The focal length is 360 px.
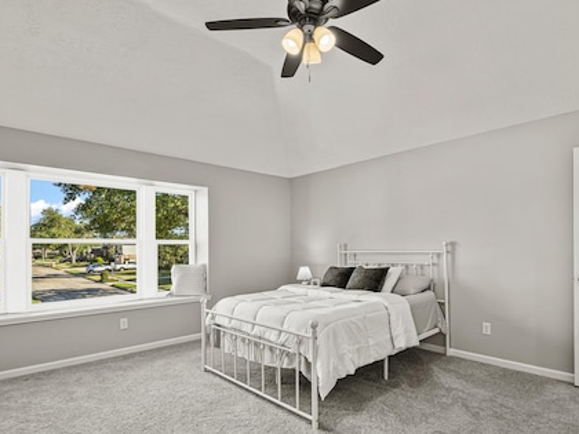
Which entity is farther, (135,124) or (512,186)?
(135,124)

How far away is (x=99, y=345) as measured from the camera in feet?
13.8

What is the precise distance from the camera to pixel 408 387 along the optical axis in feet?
10.1

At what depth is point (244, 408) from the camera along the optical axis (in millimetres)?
2786

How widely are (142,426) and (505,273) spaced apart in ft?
11.7

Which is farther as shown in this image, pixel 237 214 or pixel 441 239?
pixel 237 214

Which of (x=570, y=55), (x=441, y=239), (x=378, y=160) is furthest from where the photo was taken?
(x=378, y=160)

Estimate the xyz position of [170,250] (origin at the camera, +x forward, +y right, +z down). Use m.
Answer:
(5.22, -1.65, 0.49)

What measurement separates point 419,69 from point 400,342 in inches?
103

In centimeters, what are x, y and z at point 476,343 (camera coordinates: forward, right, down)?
(376, 207, 140)

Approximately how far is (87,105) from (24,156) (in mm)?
815

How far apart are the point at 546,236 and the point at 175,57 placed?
4.05m

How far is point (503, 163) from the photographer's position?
3702 mm

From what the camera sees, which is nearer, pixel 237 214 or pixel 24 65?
pixel 24 65

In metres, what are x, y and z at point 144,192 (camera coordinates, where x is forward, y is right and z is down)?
(5.03, -1.90, -0.30)

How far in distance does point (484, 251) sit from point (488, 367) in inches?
47.9

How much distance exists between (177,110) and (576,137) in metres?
4.13

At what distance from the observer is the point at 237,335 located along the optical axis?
3200 millimetres

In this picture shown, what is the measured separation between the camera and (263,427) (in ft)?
8.10

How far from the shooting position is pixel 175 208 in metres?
5.30

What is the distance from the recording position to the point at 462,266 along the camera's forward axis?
3.94 meters

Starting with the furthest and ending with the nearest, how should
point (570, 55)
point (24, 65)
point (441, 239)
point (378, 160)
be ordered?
point (378, 160) > point (441, 239) > point (24, 65) > point (570, 55)

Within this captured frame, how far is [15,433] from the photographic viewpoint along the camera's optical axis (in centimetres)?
254
